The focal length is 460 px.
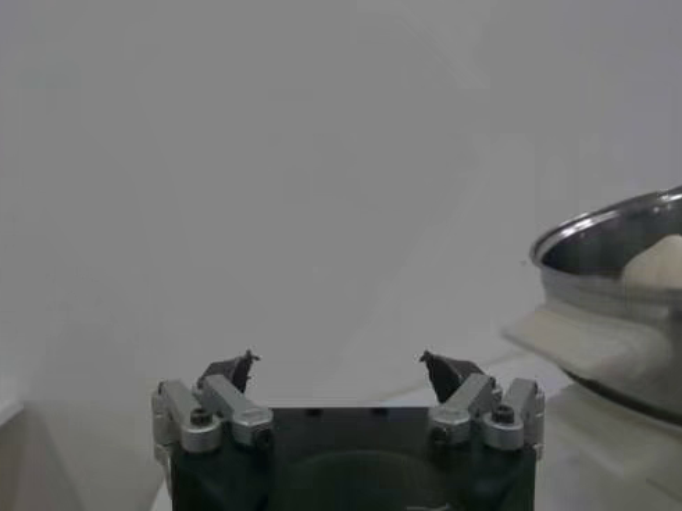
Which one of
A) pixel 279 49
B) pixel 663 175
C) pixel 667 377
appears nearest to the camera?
pixel 667 377

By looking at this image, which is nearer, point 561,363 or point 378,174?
point 561,363

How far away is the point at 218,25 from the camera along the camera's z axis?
0.555m

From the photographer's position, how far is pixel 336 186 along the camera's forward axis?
1.991ft

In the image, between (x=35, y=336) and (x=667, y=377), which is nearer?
(x=667, y=377)

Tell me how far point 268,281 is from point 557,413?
0.408 metres

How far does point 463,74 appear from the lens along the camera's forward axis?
59.2 cm

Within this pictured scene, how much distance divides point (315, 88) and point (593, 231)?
1.188 feet

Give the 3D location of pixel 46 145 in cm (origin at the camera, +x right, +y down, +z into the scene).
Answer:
(-38.2, -14.3, 56.6)

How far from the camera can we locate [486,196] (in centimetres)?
62.6

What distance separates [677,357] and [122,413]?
66.1cm

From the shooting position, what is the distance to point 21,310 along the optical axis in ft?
1.984

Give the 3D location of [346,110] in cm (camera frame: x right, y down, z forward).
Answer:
(0.6, -18.6, 58.9)

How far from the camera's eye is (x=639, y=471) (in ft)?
0.773

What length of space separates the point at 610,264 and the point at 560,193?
0.270m

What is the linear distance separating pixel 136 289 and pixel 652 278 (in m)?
0.575

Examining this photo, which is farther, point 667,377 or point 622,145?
point 622,145

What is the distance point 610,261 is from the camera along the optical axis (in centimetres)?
39.0

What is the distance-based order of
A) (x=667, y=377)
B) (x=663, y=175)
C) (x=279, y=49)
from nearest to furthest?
(x=667, y=377), (x=279, y=49), (x=663, y=175)

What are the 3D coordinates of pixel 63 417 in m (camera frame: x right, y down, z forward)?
(-0.407, 0.236, 0.639)

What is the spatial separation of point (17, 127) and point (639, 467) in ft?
2.316

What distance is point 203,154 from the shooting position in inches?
23.04

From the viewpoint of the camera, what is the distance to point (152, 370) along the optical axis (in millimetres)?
636
